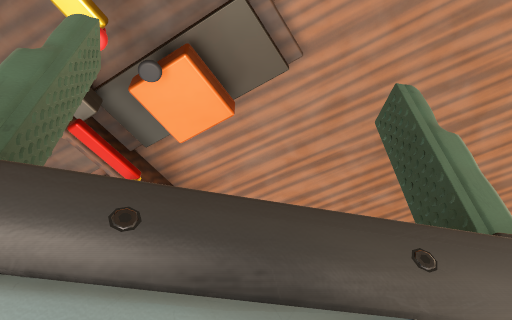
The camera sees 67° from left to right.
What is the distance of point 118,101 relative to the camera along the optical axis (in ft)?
1.553

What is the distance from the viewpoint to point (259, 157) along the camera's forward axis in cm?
56.9

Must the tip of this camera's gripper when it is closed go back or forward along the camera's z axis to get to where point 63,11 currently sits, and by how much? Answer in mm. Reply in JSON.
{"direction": "forward", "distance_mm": 175}

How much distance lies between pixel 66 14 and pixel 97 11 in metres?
0.025

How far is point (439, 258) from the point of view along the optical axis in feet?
0.225

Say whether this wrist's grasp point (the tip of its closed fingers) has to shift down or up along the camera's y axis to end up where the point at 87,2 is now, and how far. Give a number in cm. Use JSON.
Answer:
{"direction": "up", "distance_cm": 9.8}

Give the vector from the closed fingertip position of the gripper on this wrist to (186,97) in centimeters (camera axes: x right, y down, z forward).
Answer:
(-7.3, -3.5, 27.0)

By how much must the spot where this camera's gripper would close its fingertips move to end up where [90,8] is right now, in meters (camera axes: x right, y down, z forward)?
(-0.136, -0.094, 0.175)

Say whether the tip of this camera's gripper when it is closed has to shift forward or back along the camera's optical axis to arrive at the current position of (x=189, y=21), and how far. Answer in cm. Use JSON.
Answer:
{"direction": "forward", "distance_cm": 27.2}

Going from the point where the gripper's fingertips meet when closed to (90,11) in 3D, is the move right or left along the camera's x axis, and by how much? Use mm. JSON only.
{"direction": "left", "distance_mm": 136}

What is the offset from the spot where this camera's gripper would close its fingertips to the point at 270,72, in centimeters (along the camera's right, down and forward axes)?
(1.9, -6.9, 30.1)

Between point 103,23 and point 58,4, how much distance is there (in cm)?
3.6

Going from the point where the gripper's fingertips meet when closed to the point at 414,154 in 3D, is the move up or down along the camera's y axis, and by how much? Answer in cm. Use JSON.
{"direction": "down", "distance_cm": 3.0}

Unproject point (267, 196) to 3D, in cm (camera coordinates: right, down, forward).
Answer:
(1.8, 5.8, 62.5)

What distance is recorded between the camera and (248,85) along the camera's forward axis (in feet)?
1.513

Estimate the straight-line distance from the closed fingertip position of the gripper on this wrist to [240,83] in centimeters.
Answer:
31.6

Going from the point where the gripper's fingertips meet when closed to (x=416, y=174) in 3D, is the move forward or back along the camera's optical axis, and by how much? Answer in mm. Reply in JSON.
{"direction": "back", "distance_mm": 23}

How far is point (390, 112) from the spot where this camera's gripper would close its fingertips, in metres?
0.056

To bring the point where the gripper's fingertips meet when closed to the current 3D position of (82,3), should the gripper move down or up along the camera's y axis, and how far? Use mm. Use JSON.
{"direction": "up", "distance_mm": 96}
